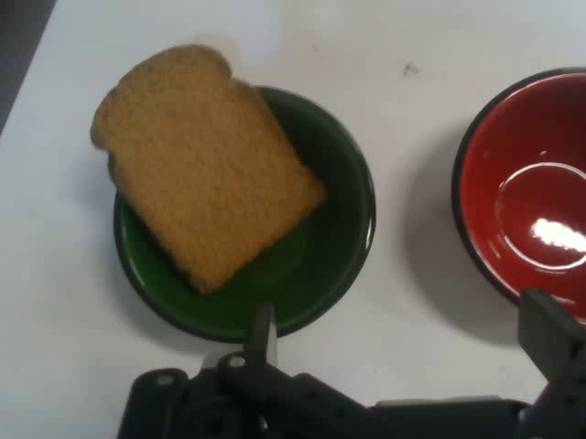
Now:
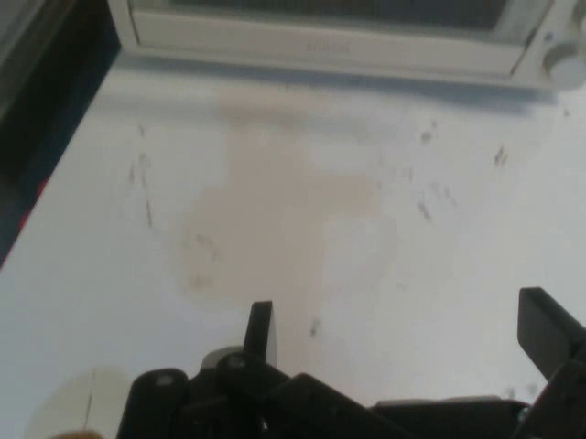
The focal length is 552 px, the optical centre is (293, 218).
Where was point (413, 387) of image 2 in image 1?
[568, 44]
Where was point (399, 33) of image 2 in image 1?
out of view
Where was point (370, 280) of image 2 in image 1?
out of view
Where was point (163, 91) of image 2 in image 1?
out of view
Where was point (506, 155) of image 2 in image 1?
out of view
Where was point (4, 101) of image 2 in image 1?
out of view
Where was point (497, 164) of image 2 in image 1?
out of view
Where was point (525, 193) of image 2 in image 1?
out of view
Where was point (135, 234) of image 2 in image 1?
out of view
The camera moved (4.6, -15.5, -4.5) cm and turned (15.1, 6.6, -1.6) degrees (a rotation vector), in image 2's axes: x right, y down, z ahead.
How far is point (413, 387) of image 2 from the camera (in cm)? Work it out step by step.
Same point in image 1: (568, 44)
Lens distortion: small
With the camera's turn undone = (568, 44) rotated by (-15.1, -6.6, 1.6) degrees = (485, 206)
Shift in y = 206 - 387 = -181 px
Pixels from centre = 206 - 218 = -12 px
Depth = (focal length · move down - pixels from centre · move ahead) / shift = (552 · (-15.5) - (-12) · (-4.5)) / (-181) = (-8556 - 54) / (-181) = -8610 / (-181) = 47.6 cm
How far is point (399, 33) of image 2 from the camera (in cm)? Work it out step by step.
Same point in image 1: out of view, so can't triangulate
Depth by eye ≈ 56.0 cm
